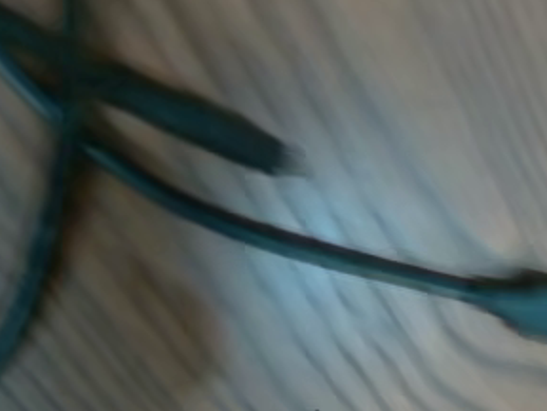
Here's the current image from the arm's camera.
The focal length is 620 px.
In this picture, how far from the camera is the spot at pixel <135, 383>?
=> about 0.120 meters
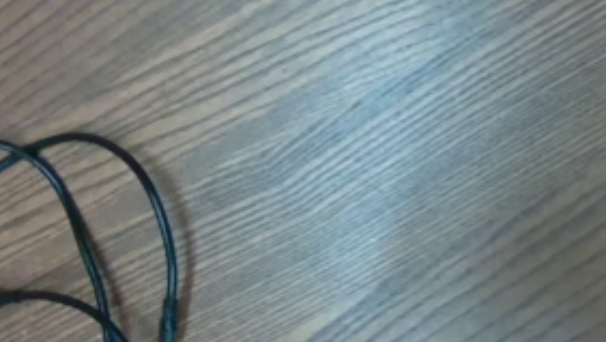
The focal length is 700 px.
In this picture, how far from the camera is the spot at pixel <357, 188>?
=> about 0.368 meters
